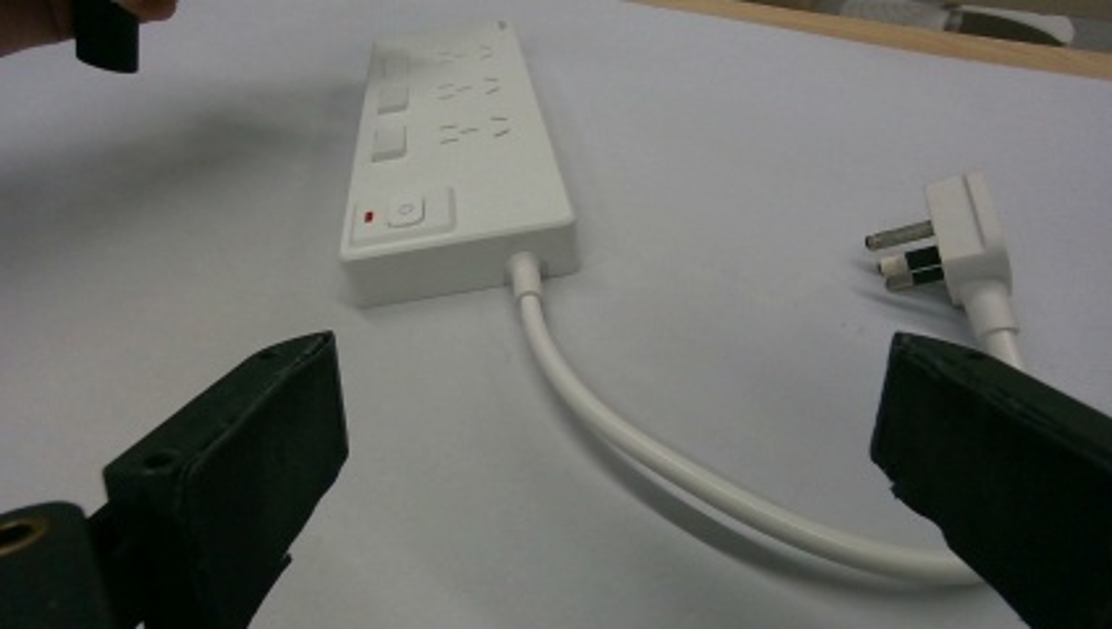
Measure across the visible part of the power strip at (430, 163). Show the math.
Actual size ~ 8.3 cm
Opposite edges: (353, 176), (549, 145)
Size in the image = sqrt((549 - 353)**2 + (176 - 145)**2) = 198 px
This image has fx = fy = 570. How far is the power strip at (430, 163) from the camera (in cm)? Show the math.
Depth = focal length * actual size / size in the image = 570 * 8.3 / 198 = 23.9 cm
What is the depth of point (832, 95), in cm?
30.2
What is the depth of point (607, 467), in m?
0.16
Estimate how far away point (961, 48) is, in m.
0.37
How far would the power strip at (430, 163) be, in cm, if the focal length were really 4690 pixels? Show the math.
Depth = focal length * actual size / size in the image = 4690 * 8.3 / 198 = 196.6 cm
